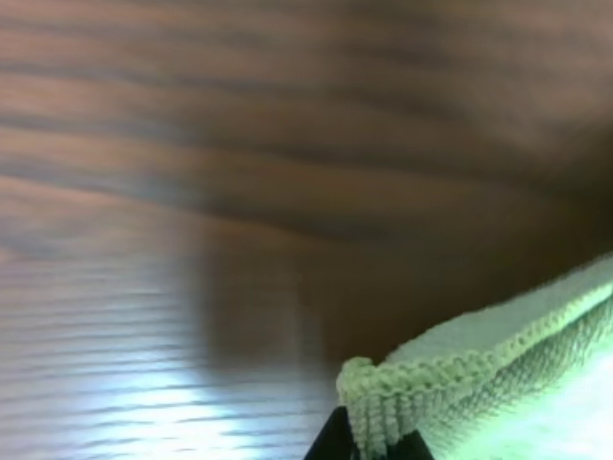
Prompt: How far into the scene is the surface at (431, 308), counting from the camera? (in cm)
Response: About 14.1 centimeters.

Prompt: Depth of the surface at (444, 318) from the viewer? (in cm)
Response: About 14.1 centimeters.

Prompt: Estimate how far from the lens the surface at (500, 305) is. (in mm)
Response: About 140 millimeters.

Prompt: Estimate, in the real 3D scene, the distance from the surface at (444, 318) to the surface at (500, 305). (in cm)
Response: About 1.6 centimeters.

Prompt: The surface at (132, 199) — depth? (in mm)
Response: About 138 millimeters.

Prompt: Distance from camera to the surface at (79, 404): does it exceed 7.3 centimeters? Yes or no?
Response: Yes.

